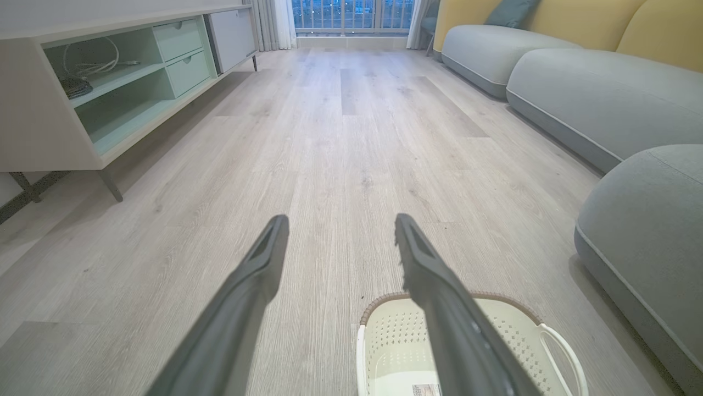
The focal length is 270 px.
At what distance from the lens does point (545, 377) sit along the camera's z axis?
395mm

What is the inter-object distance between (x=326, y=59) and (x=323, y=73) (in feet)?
2.270

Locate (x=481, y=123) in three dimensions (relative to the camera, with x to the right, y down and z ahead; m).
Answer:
(0.751, -0.375, 1.511)

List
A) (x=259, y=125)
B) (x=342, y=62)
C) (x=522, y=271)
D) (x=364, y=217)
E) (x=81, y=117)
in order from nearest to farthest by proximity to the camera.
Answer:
(x=522, y=271)
(x=364, y=217)
(x=81, y=117)
(x=259, y=125)
(x=342, y=62)

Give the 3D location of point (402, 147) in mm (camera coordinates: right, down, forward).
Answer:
(251, -197, 1267)

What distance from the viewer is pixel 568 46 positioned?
5.230 ft

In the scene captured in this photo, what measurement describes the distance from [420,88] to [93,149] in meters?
1.966

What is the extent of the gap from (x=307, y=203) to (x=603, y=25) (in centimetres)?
214.9

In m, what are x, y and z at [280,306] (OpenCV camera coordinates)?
(-0.160, 0.273, 0.624)

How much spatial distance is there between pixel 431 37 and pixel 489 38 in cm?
176.1

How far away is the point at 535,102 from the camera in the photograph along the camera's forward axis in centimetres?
140.2

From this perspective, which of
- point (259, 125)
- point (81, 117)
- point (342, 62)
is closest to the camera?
point (81, 117)

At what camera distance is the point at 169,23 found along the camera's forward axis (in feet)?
3.779

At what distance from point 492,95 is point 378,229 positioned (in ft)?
5.377

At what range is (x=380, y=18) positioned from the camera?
368.7cm

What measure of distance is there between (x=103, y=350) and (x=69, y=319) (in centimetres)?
15.1

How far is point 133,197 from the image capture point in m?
0.966

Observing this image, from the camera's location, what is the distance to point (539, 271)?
2.272 ft

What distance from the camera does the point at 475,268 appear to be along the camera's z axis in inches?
27.78

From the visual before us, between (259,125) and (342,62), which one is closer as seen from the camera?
(259,125)

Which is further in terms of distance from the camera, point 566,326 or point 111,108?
point 111,108

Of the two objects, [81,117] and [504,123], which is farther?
[504,123]

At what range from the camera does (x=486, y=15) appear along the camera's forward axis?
2552 mm
